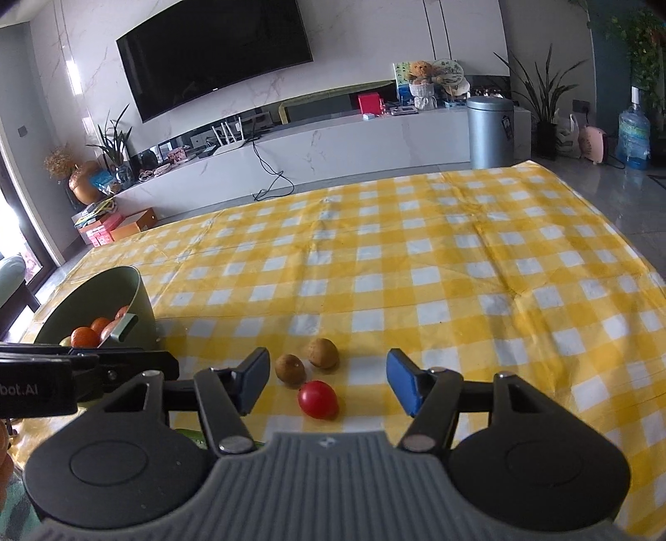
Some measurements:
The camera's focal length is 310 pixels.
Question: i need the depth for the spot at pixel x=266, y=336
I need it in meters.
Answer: 0.304 m

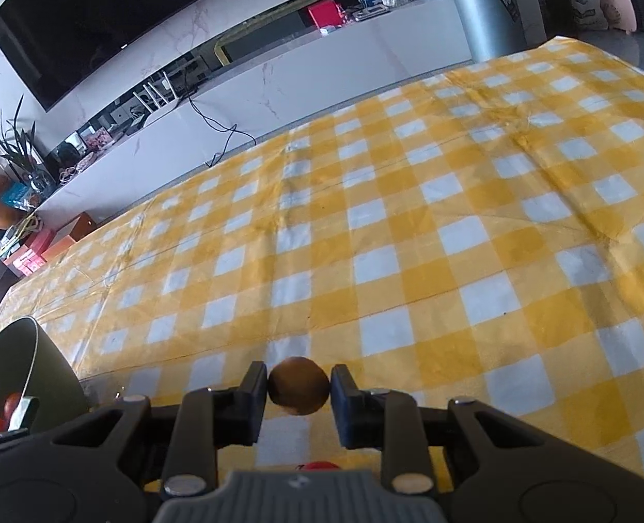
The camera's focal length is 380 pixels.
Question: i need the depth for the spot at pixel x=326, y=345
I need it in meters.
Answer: 0.225 m

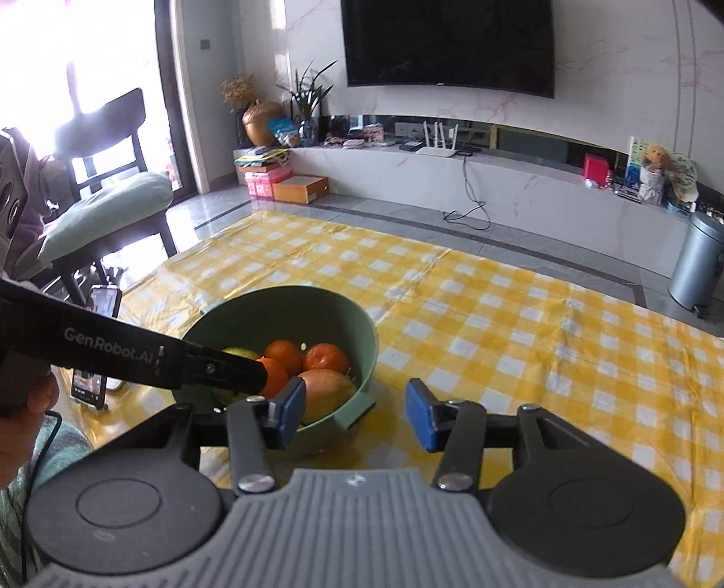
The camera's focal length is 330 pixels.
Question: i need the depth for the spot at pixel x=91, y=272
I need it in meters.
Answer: 1.264 m

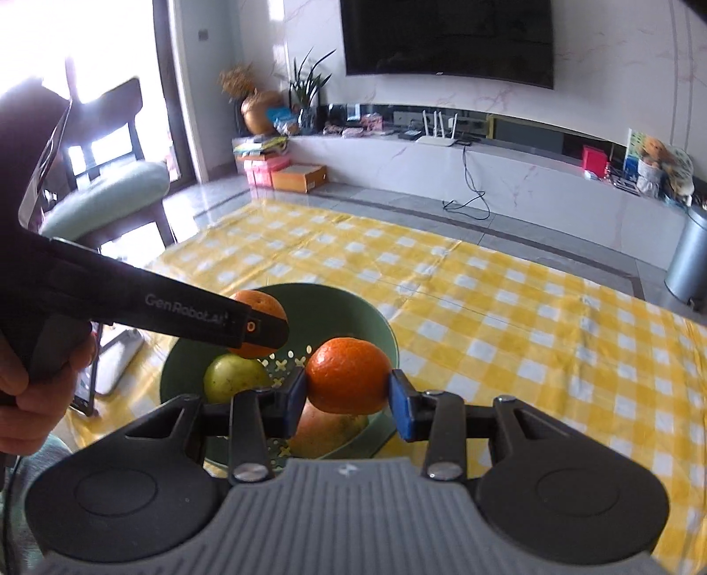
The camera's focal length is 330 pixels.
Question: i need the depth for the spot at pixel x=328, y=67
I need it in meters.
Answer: 1.787 m

